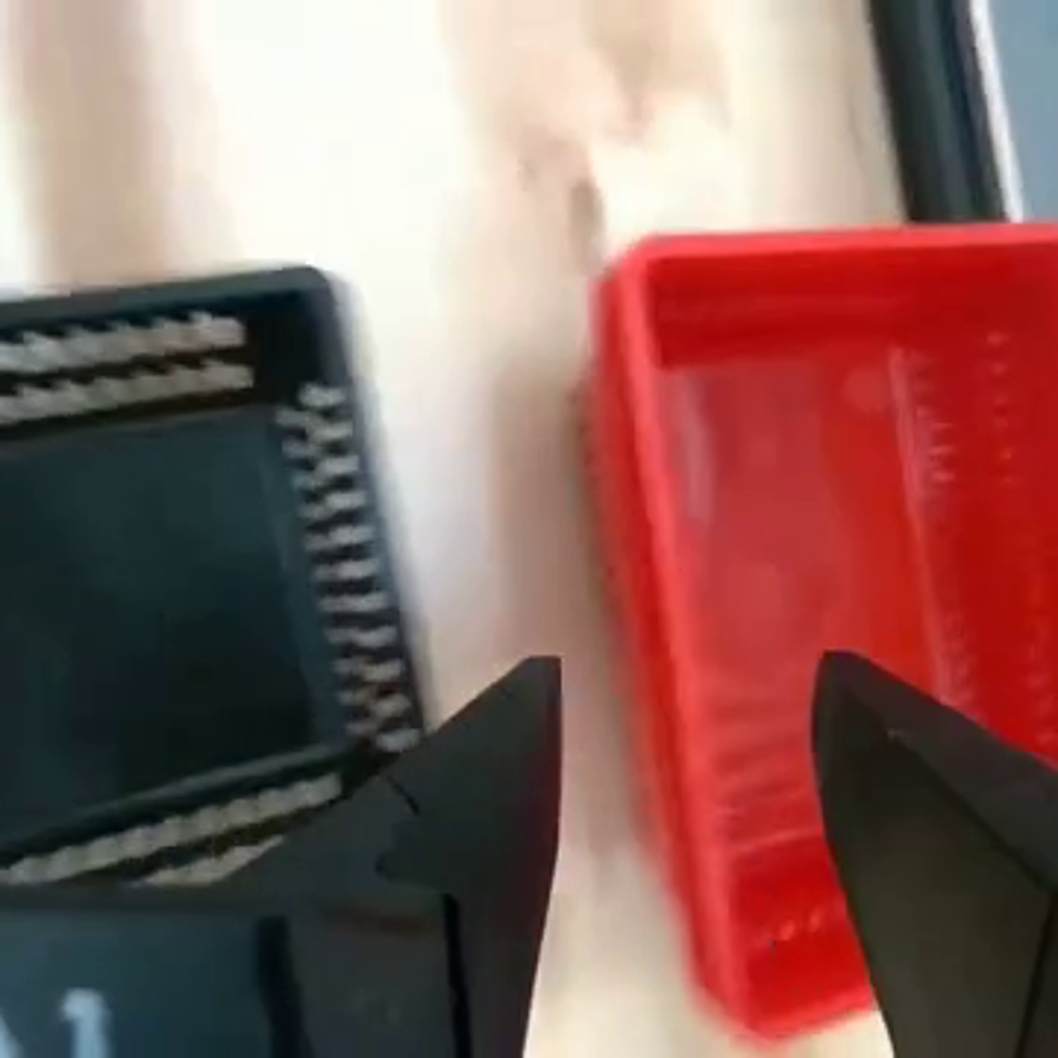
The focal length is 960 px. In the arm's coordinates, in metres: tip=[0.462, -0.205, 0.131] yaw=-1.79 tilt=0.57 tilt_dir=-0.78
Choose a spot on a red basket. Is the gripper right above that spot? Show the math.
Red basket: at (880, 592)
Spot straight below the gripper: (454, 668)
Gap right in the image ≈ 0.119 m
Gap up in the image ≈ 0.020 m
Image right, in the arm's axes = (cos(yaw), sin(yaw)) = (cos(-1.79), sin(-1.79)) = (-0.217, -0.976)
Image up, in the arm's axes = (-sin(yaw), cos(yaw)) = (0.976, -0.217)
Move = gap right · image right + gap up · image up = 0.119 · (-0.217, -0.976) + 0.020 · (0.976, -0.217) = (-0.006, -0.120) m
Target = tip + move = (0.462, -0.205) + (-0.006, -0.120) = (0.456, -0.325) m
Distance to move = √((-0.006)² + (-0.120)²) = 0.120 m
Lined up (within 0.02 m)? 0.120 ≥ 0.02, so no
